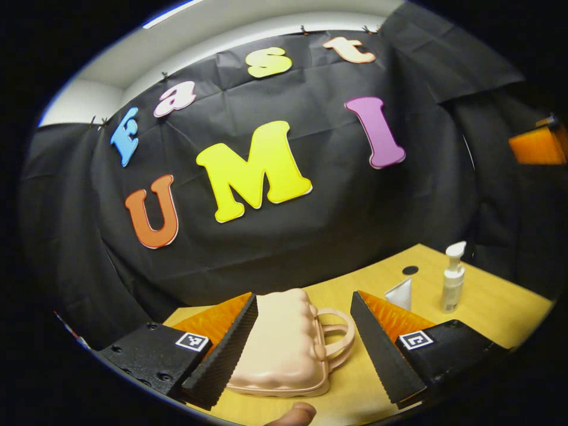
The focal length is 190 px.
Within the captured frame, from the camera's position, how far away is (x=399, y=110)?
0.50m

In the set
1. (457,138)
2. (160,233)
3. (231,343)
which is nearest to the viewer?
(231,343)

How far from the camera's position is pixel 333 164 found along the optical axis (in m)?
0.55

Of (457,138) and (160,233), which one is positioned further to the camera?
(160,233)

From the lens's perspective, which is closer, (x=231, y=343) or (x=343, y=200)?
(x=231, y=343)

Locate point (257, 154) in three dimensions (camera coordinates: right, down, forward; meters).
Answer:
(-0.088, -0.210, 0.570)

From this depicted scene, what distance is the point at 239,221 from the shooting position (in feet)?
1.95

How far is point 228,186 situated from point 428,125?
2.550 feet

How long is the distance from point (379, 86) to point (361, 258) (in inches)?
29.76

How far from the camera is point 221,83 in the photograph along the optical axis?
55.6 cm

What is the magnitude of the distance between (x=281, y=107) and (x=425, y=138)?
542mm

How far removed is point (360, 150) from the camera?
544mm

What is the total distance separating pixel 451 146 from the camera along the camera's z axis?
441mm

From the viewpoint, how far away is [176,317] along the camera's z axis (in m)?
0.60

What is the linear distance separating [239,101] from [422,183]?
75.7 cm

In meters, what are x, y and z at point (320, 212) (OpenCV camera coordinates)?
(0.114, -0.003, 0.570)

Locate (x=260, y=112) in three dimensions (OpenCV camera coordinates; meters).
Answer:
(-0.092, -0.392, 0.561)

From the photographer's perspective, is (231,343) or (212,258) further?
(212,258)

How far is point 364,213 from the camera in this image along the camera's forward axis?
1.870 ft

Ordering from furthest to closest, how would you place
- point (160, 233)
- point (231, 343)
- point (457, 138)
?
point (160, 233) → point (457, 138) → point (231, 343)

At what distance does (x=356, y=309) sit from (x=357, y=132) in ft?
1.99

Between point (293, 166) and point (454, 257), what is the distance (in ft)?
1.65

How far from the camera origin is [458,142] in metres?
0.41
